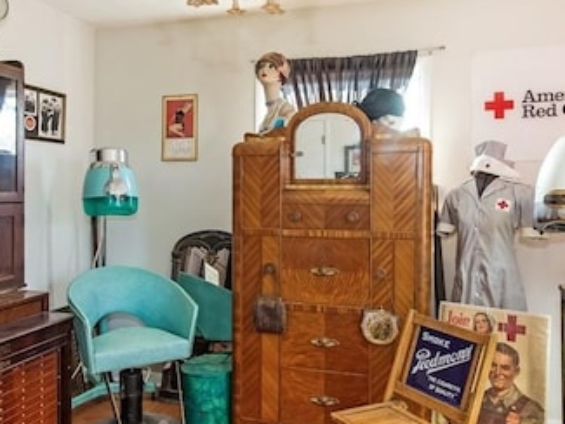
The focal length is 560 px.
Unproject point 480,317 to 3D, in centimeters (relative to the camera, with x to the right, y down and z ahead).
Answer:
(98, 52, 284)

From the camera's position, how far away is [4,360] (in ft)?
7.35

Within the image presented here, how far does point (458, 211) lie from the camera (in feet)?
10.4

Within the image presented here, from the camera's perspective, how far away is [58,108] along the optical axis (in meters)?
3.66

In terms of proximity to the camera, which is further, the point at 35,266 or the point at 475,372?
the point at 35,266

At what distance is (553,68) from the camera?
3.27 metres

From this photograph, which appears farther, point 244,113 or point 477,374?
point 244,113

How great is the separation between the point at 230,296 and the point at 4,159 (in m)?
1.49

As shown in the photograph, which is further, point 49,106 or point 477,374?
point 49,106

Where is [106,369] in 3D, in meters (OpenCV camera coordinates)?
(-0.87, 0.77, 2.72)

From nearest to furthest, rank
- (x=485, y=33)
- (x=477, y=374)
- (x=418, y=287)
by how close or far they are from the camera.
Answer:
1. (x=477, y=374)
2. (x=418, y=287)
3. (x=485, y=33)

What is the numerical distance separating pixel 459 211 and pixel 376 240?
60 centimetres

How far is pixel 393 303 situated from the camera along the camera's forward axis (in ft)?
9.36

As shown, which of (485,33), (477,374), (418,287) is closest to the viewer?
(477,374)

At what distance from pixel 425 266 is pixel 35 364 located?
73.8 inches

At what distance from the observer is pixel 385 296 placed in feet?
9.40

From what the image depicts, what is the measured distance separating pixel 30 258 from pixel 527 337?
9.25 ft

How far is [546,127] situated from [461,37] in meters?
0.72

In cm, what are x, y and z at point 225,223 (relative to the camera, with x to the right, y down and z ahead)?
(-40, 8, 383)

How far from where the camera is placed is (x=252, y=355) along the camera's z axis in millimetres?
3034

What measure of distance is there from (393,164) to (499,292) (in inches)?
36.1

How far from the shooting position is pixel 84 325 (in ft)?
9.07

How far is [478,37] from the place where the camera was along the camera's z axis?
11.1ft
